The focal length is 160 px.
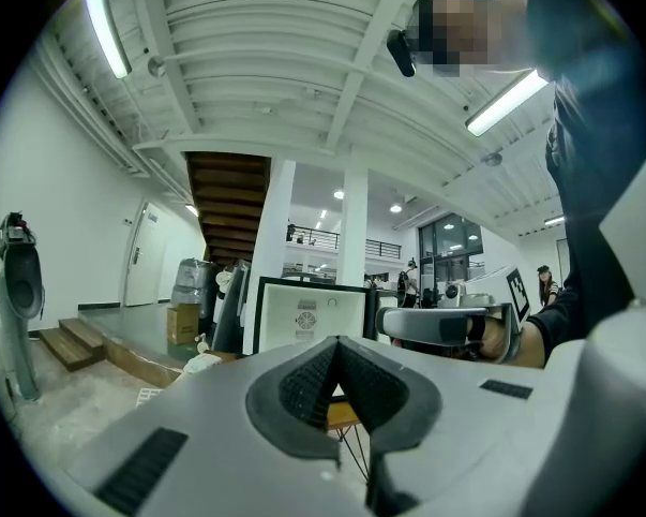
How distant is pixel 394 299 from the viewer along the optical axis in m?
0.77

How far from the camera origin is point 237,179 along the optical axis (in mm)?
2186

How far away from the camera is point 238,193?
237.1 cm

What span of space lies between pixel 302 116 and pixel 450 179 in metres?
2.27

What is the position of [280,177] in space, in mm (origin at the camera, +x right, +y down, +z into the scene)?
(-521, -969, 1809)

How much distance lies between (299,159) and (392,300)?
6.248ft

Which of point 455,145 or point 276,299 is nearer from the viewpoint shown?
point 276,299

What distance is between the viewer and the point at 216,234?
9.334ft

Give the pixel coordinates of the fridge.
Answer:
(309, 315)

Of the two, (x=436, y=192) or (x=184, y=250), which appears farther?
(x=184, y=250)

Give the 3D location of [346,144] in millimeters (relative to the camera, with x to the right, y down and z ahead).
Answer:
(280, -1443, 1786)

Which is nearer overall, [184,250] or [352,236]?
[352,236]

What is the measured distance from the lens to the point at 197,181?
2154 millimetres

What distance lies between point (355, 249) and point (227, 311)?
1.37 m

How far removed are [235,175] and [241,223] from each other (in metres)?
0.87

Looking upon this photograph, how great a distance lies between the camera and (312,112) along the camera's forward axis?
1.41 metres

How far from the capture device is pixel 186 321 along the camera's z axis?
62.55 inches

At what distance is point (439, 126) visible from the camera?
120.9 centimetres
